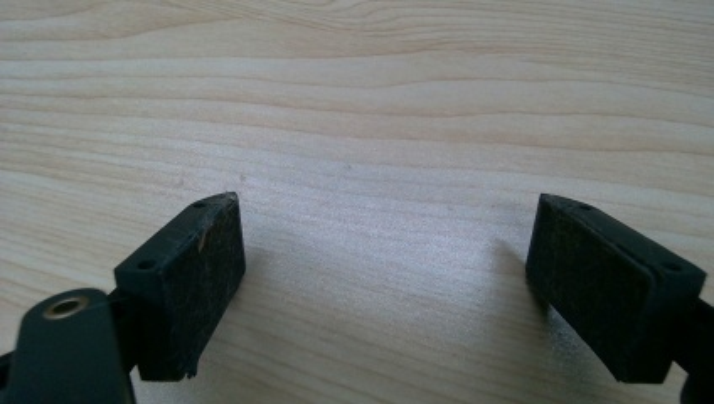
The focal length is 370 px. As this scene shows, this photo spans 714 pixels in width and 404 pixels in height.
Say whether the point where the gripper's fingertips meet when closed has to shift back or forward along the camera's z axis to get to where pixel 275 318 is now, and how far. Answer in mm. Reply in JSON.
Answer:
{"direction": "back", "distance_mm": 17}

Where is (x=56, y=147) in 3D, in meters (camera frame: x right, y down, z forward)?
(-0.099, -0.018, 0.120)

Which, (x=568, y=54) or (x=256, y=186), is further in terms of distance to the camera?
(x=568, y=54)

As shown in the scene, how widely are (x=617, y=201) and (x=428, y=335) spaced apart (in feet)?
0.243

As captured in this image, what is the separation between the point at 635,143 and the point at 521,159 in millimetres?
41

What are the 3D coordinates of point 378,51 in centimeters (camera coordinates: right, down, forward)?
(0.9, -5.9, 14.3)

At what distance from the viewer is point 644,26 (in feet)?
0.500

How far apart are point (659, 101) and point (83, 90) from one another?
21.0 cm

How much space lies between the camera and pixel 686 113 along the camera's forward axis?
13.0 cm

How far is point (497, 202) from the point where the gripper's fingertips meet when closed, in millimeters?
35

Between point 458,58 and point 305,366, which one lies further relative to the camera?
point 458,58

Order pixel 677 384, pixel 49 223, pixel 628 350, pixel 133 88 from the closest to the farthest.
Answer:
pixel 628 350 < pixel 677 384 < pixel 49 223 < pixel 133 88

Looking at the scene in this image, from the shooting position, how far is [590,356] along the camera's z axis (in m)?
0.092

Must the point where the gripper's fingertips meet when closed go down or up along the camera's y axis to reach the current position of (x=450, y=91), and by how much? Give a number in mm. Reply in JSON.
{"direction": "up", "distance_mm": 47}

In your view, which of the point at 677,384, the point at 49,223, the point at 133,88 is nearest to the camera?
the point at 677,384

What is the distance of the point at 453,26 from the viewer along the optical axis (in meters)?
0.151

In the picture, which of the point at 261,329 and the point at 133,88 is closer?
the point at 261,329

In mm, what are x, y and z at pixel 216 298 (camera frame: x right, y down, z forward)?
(-29, 20, 76)

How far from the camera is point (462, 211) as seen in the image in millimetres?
111

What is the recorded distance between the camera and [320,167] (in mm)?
117

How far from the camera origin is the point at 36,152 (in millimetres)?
119

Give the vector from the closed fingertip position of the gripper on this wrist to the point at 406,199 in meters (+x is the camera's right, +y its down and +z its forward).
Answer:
(0.007, -0.007, 0.000)

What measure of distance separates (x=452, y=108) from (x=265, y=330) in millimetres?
95

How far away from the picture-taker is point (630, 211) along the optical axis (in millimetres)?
112

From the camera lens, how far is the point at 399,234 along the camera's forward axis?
0.107m

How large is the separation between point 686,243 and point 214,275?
0.130m

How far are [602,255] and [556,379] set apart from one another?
0.041m
